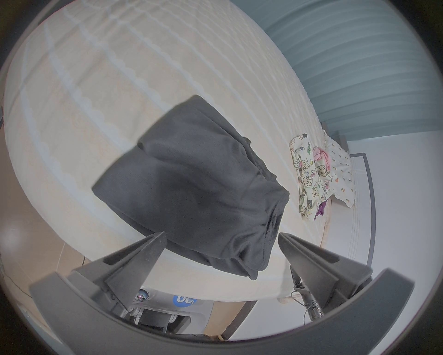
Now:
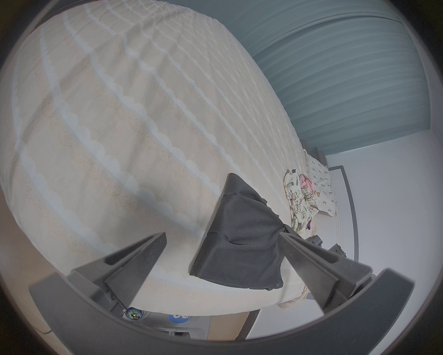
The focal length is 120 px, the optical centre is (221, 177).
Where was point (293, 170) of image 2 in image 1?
[304, 135]
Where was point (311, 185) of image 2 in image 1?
[327, 159]
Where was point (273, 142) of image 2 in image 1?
[278, 98]
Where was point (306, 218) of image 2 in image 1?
[318, 196]
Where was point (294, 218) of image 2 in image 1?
[303, 193]
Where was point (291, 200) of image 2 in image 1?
[300, 169]
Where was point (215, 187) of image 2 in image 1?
[167, 107]
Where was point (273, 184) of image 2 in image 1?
[273, 139]
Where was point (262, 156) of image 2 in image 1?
[257, 103]
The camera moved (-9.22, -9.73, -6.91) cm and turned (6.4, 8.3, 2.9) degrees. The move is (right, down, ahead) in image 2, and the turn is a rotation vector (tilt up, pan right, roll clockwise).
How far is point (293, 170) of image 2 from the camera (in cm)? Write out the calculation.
Same point in image 1: (304, 135)
Lens distortion: too large to triangulate
Depth ≈ 51.3 cm
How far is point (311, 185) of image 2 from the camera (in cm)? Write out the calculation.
Same point in image 1: (327, 159)
Lens distortion: too large to triangulate
Depth ≈ 57.2 cm
